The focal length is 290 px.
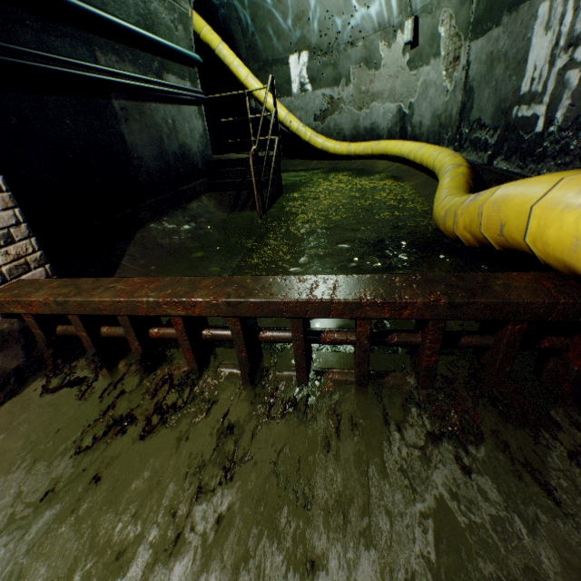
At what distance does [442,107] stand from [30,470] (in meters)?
7.40

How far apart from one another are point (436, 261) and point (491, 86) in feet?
9.63

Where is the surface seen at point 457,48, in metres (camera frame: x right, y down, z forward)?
(2.80, -4.07, 4.89)

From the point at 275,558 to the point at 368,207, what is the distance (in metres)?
5.18

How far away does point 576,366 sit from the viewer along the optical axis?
1.22m

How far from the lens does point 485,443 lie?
125 cm

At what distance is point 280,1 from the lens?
7.52 meters

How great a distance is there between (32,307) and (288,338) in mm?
1373

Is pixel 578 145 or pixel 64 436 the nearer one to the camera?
pixel 64 436

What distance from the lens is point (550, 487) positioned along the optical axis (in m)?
1.08

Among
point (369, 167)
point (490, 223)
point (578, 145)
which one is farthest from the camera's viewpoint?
point (369, 167)

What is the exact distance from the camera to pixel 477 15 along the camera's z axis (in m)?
4.18

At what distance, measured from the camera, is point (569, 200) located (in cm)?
111

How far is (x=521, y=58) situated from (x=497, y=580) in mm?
4550

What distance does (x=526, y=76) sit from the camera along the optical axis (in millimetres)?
3102

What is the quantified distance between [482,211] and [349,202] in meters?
4.25

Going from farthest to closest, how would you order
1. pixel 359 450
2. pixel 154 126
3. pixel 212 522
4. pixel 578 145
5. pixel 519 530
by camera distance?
pixel 154 126
pixel 578 145
pixel 359 450
pixel 212 522
pixel 519 530

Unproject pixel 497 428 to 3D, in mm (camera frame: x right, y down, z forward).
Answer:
(923, 619, 1298)

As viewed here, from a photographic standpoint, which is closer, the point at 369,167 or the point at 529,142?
the point at 529,142

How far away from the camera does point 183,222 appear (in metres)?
4.16

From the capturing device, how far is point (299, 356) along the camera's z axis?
1.43 m

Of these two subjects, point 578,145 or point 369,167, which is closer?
point 578,145

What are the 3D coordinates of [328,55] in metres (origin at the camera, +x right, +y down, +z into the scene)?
(1.06, -6.61, 8.19)
